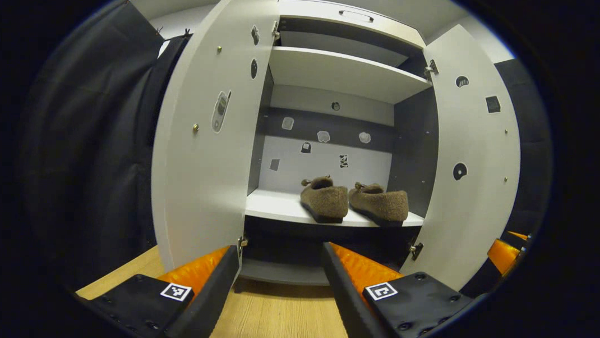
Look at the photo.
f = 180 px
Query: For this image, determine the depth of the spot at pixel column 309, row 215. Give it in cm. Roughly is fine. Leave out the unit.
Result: 38
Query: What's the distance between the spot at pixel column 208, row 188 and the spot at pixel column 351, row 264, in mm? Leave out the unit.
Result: 158
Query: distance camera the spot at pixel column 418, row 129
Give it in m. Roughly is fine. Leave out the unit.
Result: 0.46
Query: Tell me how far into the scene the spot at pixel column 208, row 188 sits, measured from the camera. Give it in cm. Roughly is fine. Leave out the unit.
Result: 17
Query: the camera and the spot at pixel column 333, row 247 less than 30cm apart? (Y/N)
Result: Y
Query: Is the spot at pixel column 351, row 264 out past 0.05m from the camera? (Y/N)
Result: Y
